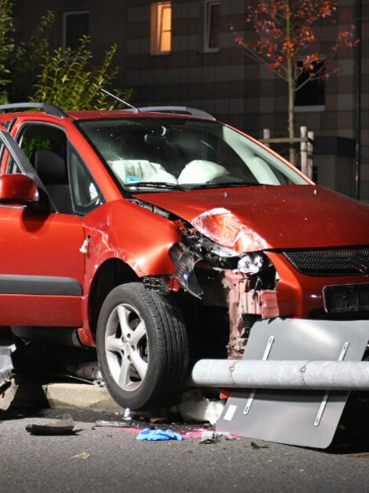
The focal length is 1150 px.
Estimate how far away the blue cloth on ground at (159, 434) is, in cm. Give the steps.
Endpoints: (136, 436), (182, 436)
Physical size ≈ 26.1 cm
Size in pixels = 182 − 136 = 46 px
Depth = focal length × physical size ÷ size in pixels = 1150 × 26.1 ÷ 46 = 652.5 cm
